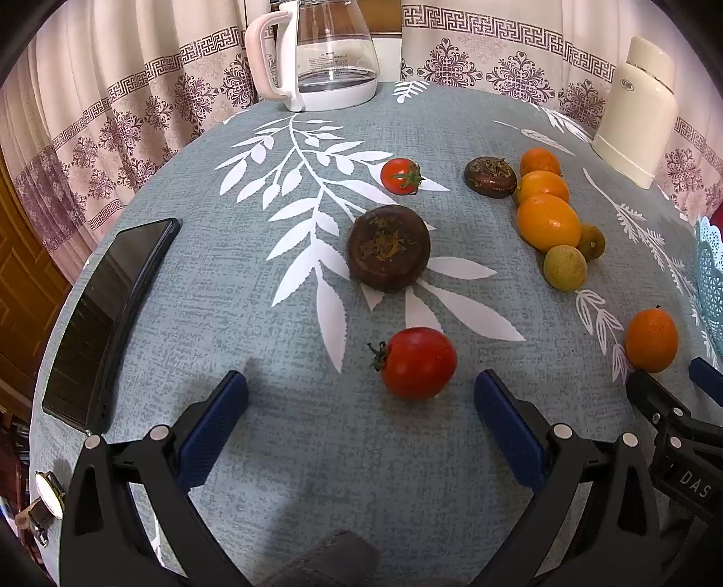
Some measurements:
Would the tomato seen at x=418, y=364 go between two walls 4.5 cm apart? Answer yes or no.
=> yes
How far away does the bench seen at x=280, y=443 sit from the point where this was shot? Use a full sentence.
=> Looking through the camera, the bench seen at x=280, y=443 is about 0.095 m away.
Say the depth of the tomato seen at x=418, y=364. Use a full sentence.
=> Relative to the camera, the tomato seen at x=418, y=364 sits at a depth of 0.092 m.
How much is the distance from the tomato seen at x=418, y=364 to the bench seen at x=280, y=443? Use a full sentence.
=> The segment joining the tomato seen at x=418, y=364 and the bench seen at x=280, y=443 has a length of 0.062 m.
